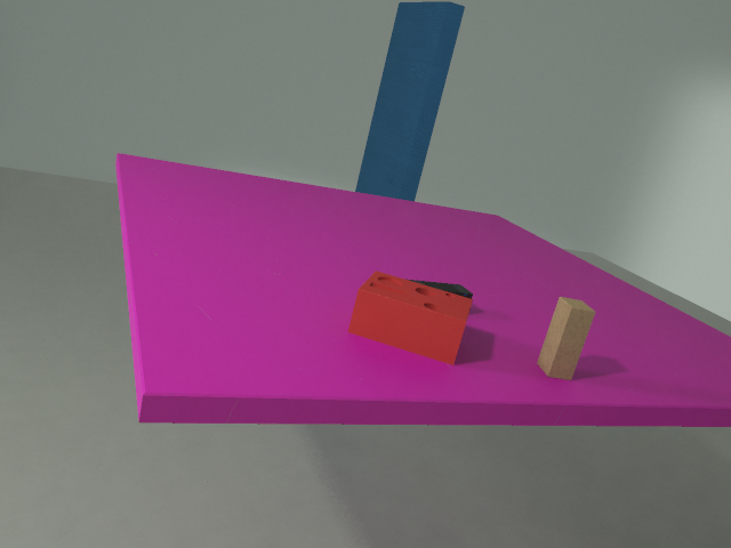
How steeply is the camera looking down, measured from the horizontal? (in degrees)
Around 17 deg.

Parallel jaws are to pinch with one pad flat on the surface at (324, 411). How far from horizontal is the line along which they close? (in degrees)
Around 0 deg.

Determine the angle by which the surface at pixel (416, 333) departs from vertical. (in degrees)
Around 0 deg.

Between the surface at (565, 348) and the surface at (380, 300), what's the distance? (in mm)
Around 230 mm.

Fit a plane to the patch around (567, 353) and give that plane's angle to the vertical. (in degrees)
Around 0 deg.

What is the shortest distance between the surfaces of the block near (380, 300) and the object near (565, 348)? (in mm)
Around 99 mm.

